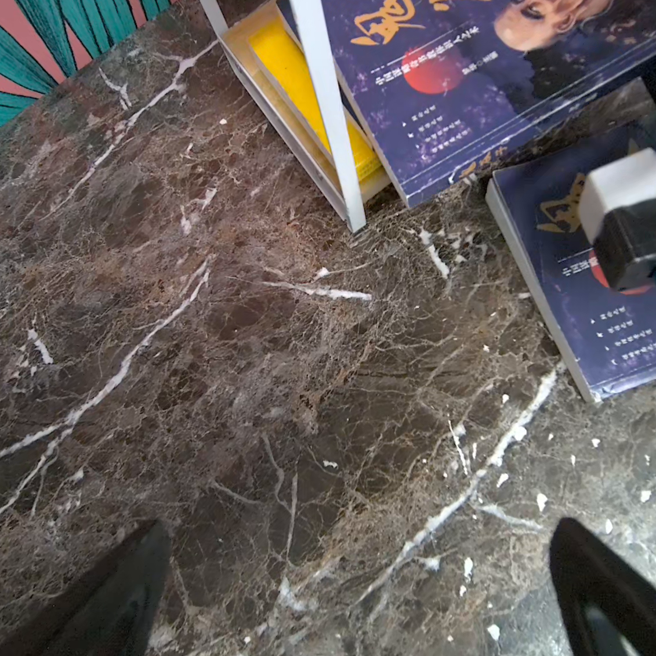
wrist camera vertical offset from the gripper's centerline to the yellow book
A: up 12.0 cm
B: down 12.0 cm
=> A
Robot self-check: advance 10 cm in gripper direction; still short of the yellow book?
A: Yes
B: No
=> A
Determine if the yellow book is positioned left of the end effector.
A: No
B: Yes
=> B
